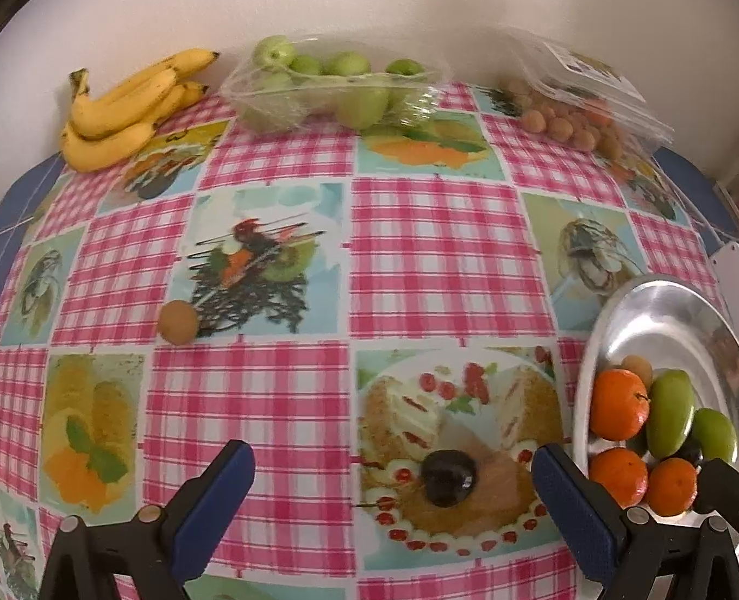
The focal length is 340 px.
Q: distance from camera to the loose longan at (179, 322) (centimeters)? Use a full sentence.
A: Seen from the camera, the loose longan at (179, 322) lies at a depth of 16 cm.
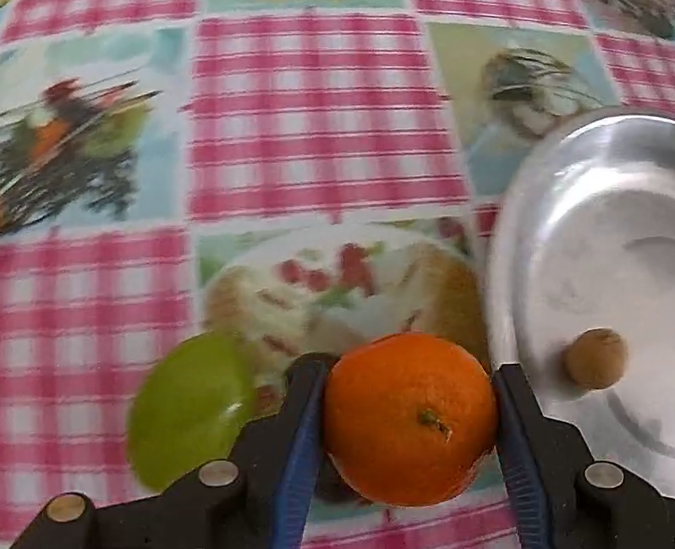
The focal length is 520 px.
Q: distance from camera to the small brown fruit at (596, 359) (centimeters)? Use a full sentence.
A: Seen from the camera, the small brown fruit at (596, 359) lies at a depth of 18 cm.
